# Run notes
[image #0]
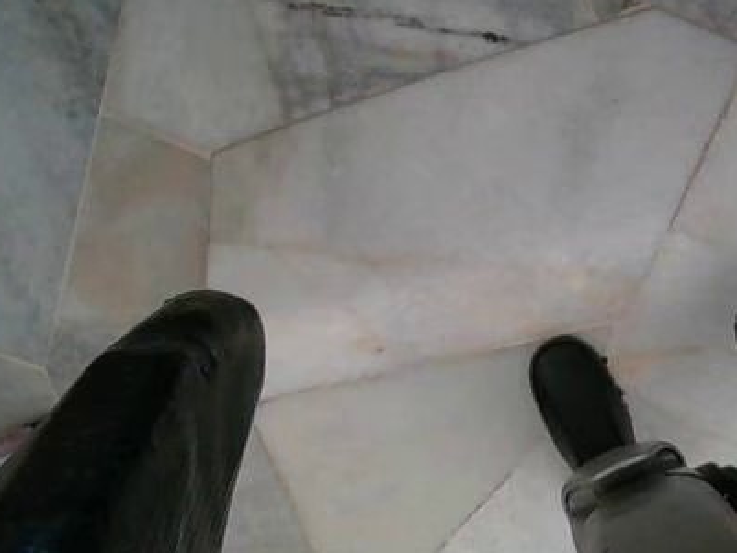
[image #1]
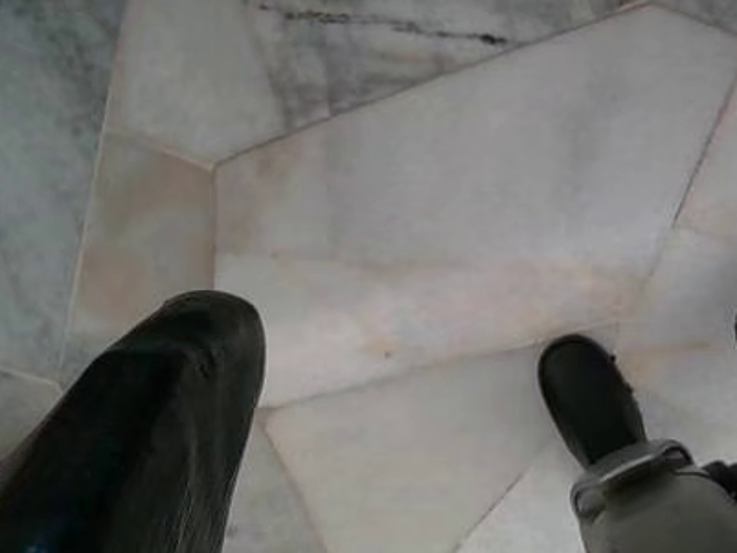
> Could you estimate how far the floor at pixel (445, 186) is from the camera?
25.6 in
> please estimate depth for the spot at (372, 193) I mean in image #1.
26.2 in
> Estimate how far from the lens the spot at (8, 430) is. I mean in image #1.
30.0 in
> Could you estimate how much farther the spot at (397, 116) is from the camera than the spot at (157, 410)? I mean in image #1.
23.0 in
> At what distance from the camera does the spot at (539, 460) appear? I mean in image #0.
25.3 in
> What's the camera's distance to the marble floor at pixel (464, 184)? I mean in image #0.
25.4 in
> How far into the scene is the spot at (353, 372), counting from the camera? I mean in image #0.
26.5 in
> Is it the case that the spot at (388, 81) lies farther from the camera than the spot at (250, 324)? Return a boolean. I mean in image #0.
true
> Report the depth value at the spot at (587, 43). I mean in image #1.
24.2 in
